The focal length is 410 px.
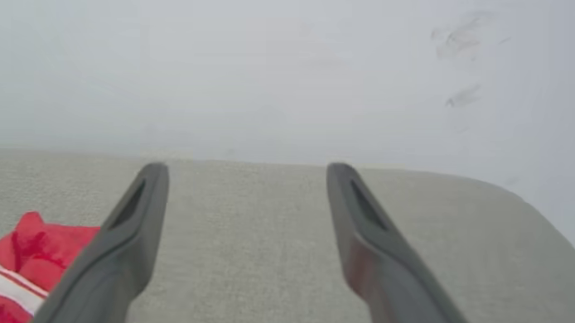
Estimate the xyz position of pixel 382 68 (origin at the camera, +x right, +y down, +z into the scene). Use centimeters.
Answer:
(13.5, -13.5, 59.1)

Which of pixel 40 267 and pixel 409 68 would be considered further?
pixel 409 68

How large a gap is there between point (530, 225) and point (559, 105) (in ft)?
1.02

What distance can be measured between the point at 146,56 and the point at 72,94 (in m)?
0.14

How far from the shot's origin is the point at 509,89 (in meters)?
0.61

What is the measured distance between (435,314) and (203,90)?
573mm

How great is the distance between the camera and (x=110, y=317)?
0.07 metres

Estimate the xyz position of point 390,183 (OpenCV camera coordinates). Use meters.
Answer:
(0.109, 0.023, 0.445)

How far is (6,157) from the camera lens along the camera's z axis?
43.8 centimetres

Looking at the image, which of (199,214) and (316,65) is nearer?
(199,214)

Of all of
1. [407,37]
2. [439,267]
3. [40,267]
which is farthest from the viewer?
[407,37]

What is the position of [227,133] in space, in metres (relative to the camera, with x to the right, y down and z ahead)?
(-0.097, -0.046, 0.641)

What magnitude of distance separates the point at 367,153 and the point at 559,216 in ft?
1.16

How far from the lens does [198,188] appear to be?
39.9 cm

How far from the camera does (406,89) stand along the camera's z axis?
60.8 centimetres

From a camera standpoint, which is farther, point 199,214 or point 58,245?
point 199,214

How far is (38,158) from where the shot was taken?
438 mm

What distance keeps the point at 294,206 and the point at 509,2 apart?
41.4 centimetres

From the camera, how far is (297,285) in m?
0.30

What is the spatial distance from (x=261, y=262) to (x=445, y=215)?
189mm

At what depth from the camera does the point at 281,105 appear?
0.62 meters

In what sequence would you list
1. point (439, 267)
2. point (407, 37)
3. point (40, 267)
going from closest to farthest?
point (40, 267) < point (439, 267) < point (407, 37)

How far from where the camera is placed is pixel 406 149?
0.66 meters
